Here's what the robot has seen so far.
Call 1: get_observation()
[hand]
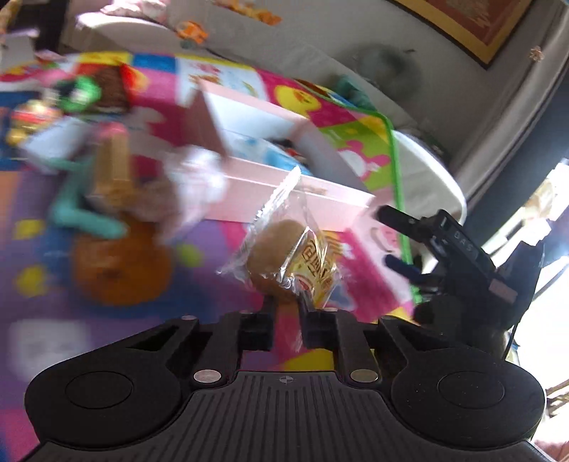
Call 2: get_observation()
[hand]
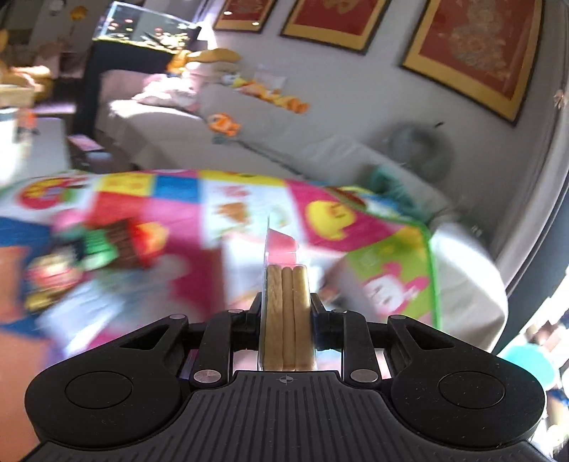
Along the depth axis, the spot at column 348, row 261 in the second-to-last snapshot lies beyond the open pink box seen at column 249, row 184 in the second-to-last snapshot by 0.080 metres.
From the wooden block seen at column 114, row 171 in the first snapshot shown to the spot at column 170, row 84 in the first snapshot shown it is 0.290 metres.
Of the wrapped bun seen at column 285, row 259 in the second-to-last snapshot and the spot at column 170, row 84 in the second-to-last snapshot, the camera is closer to the wrapped bun seen at column 285, row 259 in the second-to-last snapshot.
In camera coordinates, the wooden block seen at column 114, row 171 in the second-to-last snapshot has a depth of 0.153 metres.
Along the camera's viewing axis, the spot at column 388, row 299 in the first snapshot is 0.292 metres out.
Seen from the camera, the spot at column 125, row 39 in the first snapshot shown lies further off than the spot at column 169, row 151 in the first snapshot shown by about 0.497 metres.
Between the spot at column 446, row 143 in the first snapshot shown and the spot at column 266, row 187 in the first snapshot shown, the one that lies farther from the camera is the spot at column 446, row 143 in the first snapshot shown.
